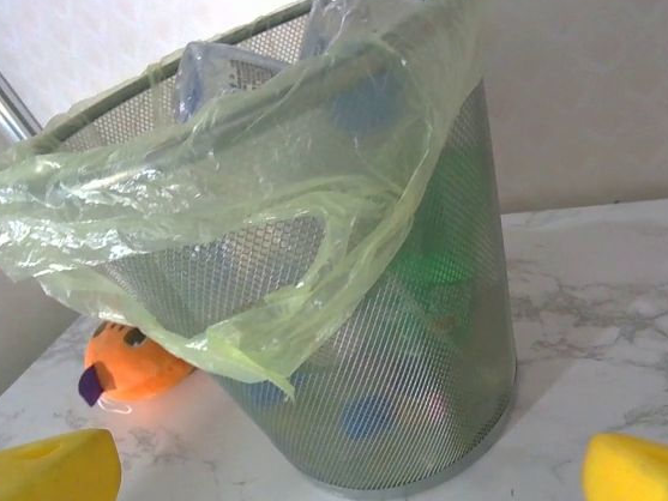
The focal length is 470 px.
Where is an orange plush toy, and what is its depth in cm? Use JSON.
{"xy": [133, 364], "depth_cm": 45.0}
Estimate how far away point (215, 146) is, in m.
0.145
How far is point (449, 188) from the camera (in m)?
0.211
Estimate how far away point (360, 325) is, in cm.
21.4
